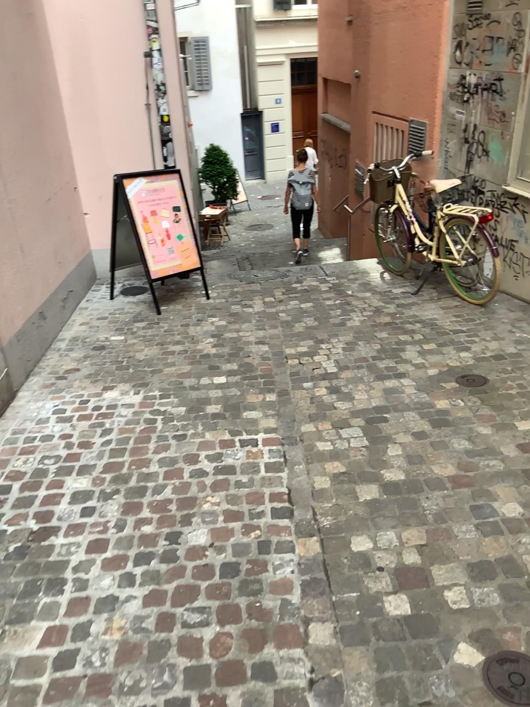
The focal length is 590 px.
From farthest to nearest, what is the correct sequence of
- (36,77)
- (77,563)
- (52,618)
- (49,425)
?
1. (36,77)
2. (49,425)
3. (77,563)
4. (52,618)

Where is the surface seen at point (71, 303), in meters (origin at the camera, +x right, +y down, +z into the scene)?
(-1.59, -0.35, 4.87)

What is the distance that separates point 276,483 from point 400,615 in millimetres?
880

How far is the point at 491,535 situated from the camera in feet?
7.13

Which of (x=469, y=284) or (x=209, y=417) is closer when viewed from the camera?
(x=209, y=417)

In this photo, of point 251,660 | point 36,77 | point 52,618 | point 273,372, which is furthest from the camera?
point 36,77

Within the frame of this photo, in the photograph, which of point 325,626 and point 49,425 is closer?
point 325,626

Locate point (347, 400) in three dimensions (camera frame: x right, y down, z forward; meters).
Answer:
(0.47, 0.31, 3.29)

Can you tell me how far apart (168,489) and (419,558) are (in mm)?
1111

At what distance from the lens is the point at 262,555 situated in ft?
7.17

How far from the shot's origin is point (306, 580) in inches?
80.7

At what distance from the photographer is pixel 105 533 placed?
2.34 metres

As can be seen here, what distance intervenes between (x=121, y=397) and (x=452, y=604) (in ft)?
7.18

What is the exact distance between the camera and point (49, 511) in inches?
97.6

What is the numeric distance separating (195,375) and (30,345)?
1100mm

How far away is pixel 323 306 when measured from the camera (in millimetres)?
4879

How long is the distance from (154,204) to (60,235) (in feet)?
2.61

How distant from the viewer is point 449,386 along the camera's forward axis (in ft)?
10.9

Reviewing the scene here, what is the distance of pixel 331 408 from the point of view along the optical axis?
10.6ft

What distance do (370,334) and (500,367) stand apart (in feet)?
3.20

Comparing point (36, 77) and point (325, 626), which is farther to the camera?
point (36, 77)

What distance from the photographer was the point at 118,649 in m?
1.81

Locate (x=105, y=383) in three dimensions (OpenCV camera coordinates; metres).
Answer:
(-0.98, 0.24, 3.63)
